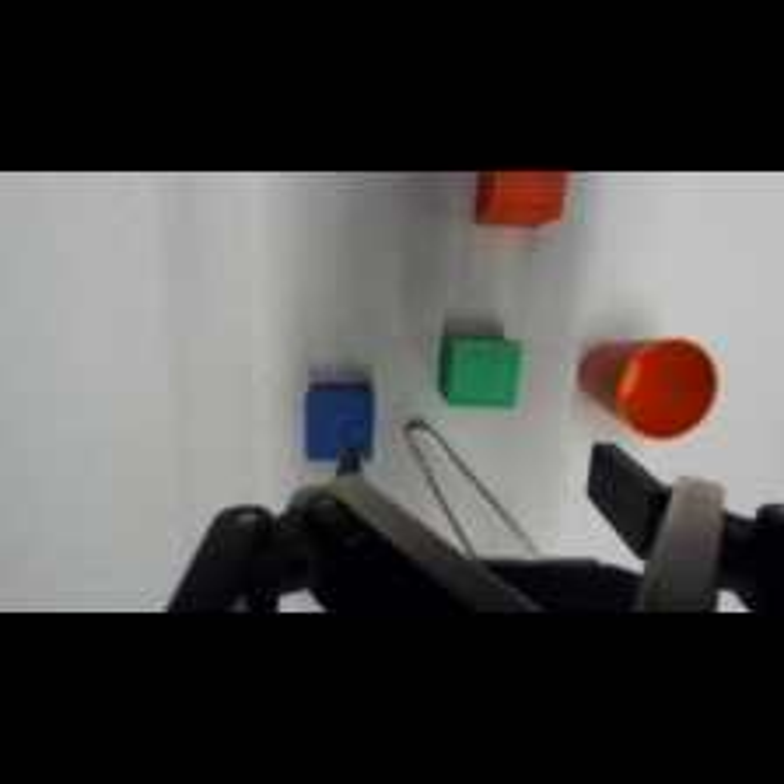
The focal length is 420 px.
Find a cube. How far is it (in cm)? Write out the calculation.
Position in the image: (474, 372)
Edge pixels: (443, 368), (520, 377)
Apparent size = √((520 - 443)² + (377 - 368)²) = 78 px
Real size ≈ 6.2 cm
Distance = focal length × real size / apparent size = 420 × 6.2 / 78 = 33.4 cm
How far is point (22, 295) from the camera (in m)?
0.348
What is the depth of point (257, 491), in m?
0.399
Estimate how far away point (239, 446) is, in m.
0.389
